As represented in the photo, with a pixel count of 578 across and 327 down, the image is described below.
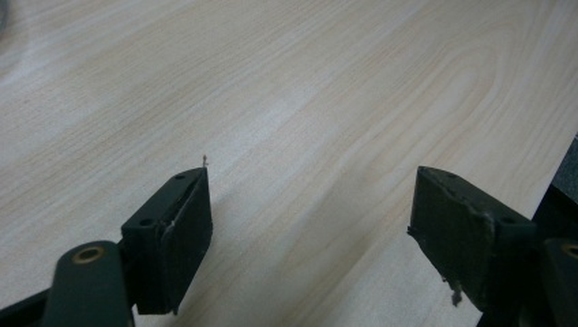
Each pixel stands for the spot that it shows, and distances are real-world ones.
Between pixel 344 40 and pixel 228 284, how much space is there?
13.2 centimetres

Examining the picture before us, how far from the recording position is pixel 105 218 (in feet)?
0.345

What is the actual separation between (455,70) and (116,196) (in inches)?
7.00

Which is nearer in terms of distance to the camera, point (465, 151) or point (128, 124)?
point (128, 124)

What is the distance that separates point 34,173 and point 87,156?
18 mm

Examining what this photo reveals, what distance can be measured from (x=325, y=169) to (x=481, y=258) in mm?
69

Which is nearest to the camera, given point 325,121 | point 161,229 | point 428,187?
point 161,229

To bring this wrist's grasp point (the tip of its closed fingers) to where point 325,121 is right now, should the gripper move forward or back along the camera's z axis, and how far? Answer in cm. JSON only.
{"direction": "forward", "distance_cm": 2.3}

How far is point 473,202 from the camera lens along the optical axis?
0.235 feet

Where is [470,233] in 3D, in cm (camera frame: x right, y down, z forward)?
(4.3, 1.7, 7.0)

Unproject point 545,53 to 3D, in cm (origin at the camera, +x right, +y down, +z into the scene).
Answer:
(15.9, -6.8, 18.2)

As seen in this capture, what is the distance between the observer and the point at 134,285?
6.2 cm

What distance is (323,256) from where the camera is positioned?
0.113 m

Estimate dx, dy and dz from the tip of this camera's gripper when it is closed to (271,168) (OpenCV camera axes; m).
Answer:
(-0.017, -0.006, 0.010)

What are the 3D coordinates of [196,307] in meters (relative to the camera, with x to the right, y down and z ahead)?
(-0.031, 0.048, 0.099)

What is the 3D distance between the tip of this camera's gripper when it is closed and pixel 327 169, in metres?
0.016

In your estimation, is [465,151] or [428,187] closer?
[428,187]

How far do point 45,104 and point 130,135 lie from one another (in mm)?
36

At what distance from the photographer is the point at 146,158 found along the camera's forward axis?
4.56 inches

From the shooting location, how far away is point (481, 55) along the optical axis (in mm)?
172

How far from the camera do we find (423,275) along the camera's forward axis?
0.116 metres

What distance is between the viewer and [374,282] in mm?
112

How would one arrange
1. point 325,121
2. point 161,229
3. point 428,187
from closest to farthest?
point 161,229
point 428,187
point 325,121

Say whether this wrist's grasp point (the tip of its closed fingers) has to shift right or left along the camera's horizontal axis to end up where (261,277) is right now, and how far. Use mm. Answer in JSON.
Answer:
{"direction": "left", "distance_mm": 20}

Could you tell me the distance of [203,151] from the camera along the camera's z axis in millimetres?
121

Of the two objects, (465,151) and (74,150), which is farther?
(465,151)
